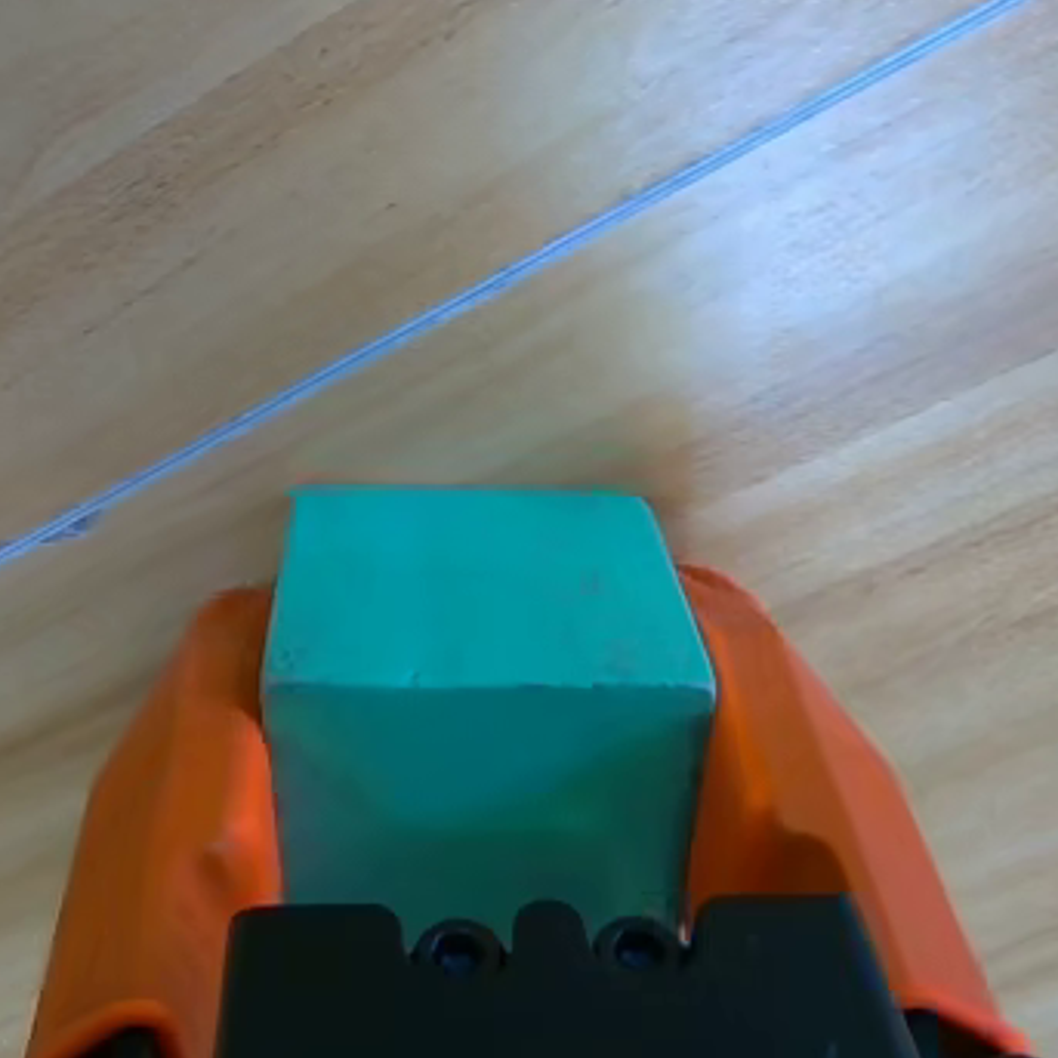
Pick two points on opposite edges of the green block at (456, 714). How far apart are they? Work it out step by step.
Physical size ≈ 4.1 cm
Opposite edges: (263, 714), (710, 714)
Size in the image = 710 − 263 = 447 px
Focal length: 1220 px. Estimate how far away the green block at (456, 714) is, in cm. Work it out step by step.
Depth = focal length × physical size ÷ size in the image = 1220 × 4.1 ÷ 447 = 11.2 cm
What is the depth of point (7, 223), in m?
0.128
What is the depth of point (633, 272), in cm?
12.9
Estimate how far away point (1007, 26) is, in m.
0.116
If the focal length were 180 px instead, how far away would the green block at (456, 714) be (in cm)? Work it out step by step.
Depth = focal length × physical size ÷ size in the image = 180 × 4.1 ÷ 447 = 1.7 cm
